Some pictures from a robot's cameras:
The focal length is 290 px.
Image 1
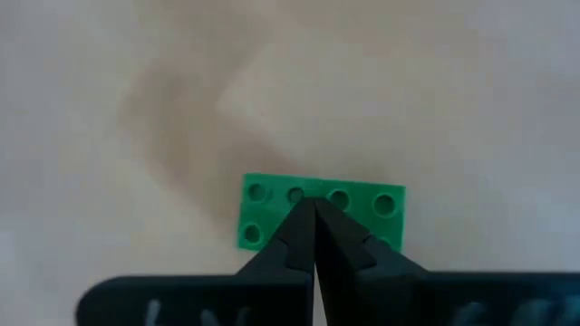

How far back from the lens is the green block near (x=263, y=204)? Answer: 123 mm
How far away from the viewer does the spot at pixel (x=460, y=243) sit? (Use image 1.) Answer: 118 mm
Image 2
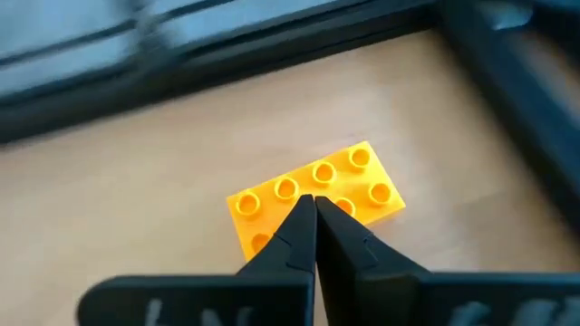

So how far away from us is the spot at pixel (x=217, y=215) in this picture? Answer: 133 mm
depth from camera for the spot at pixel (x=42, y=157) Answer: 153 mm
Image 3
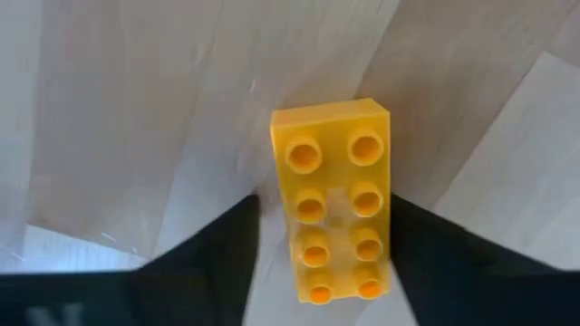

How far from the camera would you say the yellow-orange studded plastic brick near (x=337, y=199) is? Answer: 84 mm
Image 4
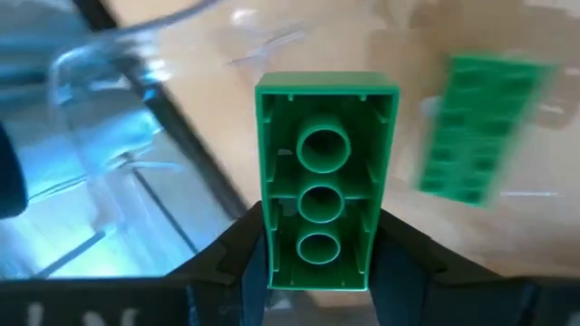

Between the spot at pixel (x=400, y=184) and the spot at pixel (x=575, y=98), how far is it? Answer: 84 mm
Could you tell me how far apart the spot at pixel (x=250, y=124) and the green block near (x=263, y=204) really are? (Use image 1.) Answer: 43 mm
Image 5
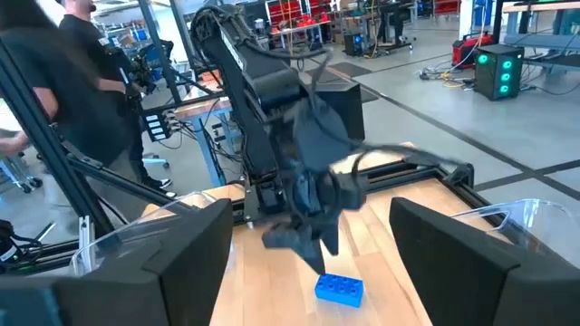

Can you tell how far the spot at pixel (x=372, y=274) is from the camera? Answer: 456 mm
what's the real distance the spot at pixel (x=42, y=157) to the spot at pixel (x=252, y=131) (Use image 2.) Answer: 113 mm
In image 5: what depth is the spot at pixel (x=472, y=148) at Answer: 2346 mm
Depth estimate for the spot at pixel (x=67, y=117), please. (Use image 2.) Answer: 163 mm
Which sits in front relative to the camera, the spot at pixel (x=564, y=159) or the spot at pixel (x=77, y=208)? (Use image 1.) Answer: The spot at pixel (x=564, y=159)
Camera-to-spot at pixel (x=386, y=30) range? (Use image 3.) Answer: 85 mm
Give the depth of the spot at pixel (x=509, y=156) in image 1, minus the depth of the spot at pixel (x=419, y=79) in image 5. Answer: -4165 mm
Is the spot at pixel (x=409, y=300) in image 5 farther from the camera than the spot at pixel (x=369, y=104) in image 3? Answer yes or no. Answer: Yes
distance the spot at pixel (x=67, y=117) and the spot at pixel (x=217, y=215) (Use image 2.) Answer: 108 mm
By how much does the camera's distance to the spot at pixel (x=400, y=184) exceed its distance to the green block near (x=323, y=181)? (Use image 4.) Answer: 95 mm
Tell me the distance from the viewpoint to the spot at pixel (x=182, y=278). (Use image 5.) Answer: 66 mm
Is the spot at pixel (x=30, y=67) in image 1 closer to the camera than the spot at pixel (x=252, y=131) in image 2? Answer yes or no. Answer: No
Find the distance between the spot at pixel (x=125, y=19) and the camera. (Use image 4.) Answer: 216 mm
